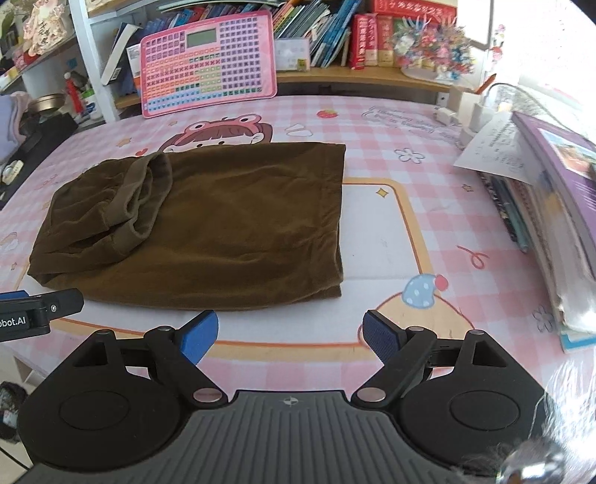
* **closer to camera (the spot at column 409, row 300 vs the spot at column 180, row 125):** the spot at column 409, row 300
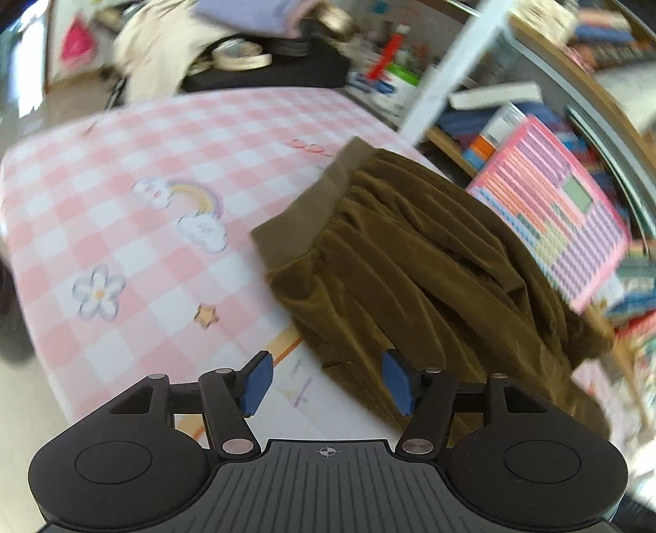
* **closer to camera (the spot at column 507, row 187 vs the spot at column 95, row 224):** the spot at column 95, row 224
